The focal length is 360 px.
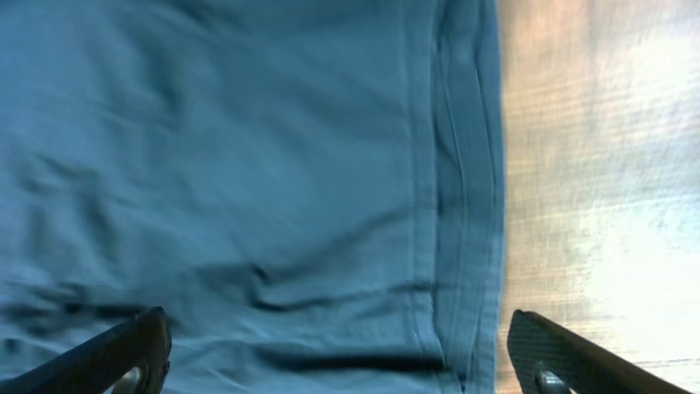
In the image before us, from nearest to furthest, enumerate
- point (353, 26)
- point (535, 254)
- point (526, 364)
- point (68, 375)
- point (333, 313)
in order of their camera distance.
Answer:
point (68, 375) < point (526, 364) < point (353, 26) < point (535, 254) < point (333, 313)

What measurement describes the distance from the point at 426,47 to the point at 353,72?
0.115ft

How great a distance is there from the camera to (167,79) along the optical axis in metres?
0.188

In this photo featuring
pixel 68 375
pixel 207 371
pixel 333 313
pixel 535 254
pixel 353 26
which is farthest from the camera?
pixel 207 371

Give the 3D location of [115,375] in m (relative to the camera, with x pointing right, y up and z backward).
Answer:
(-0.048, -0.037, -0.072)

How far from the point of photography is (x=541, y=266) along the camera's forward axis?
18.5 cm

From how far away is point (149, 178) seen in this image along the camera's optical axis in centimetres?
21.1

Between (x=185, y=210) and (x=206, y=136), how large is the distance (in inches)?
1.96

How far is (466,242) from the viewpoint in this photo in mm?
189

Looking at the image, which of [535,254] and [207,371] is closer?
[535,254]

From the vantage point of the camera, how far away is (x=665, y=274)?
175 millimetres

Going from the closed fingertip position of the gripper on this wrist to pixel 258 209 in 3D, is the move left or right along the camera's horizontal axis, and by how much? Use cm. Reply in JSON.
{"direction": "left", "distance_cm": 5.0}

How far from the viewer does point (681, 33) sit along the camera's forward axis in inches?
5.62

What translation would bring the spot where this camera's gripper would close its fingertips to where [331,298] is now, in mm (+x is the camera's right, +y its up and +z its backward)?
(-9, -27, -121)

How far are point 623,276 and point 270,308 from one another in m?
0.198

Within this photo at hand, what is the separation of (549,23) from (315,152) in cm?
12.0

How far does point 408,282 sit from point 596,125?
121mm

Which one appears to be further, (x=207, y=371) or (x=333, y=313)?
(x=207, y=371)

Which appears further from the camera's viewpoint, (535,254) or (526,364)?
(535,254)

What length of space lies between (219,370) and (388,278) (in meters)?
0.136

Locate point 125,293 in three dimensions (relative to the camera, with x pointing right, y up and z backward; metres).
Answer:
(-0.152, -0.067, -0.242)

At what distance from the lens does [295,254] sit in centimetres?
20.9

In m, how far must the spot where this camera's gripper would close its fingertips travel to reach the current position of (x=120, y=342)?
0.052

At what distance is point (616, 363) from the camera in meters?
0.065

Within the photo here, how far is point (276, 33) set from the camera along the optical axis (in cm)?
17.1

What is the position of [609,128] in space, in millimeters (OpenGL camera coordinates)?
(119, 30, -159)

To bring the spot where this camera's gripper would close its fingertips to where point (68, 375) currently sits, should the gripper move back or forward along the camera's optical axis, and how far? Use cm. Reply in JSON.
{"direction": "back", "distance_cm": 3.5}
